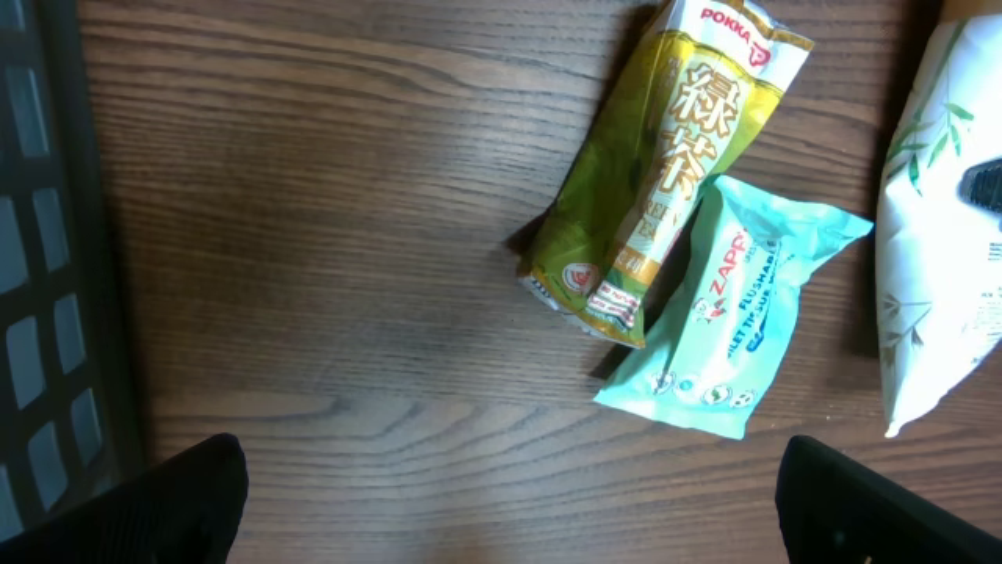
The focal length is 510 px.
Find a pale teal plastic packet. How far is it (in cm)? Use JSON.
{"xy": [691, 383], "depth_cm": 23.2}
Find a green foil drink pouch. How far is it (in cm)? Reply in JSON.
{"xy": [714, 63], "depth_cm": 17.2}
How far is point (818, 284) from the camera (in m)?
0.258
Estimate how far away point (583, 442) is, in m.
0.271
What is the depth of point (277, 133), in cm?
21.2
